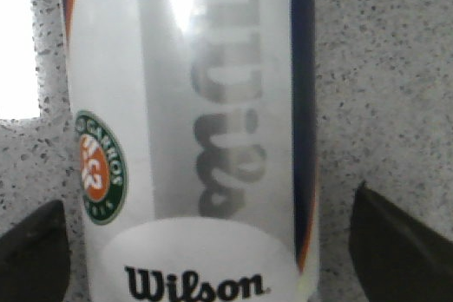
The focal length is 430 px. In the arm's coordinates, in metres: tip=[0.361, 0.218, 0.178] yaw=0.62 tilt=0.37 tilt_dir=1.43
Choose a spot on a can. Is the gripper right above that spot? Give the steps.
Can: at (190, 10)
Going straight down, the gripper lands at: (212, 227)
Error right in the picture ≈ -0.012 m
Error up in the picture ≈ 0.053 m
Picture right, in the arm's axes = (cos(yaw), sin(yaw)) = (cos(0.62), sin(0.62)) = (0.814, 0.581)
Picture up, in the arm's axes = (-sin(yaw), cos(yaw)) = (-0.581, 0.814)
Move = error right * picture right + error up * picture up = -0.012 * (0.814, 0.581) + 0.053 * (-0.581, 0.814) = (-0.041, 0.036) m
New position = tip + move = (0.361, 0.218) + (-0.041, 0.036) = (0.320, 0.254) m
Length of the move = sqrt((-0.041)^2 + 0.036^2) = 0.055 m
Lined up (within 0.02 m)? 0.055 >= 0.02, so no
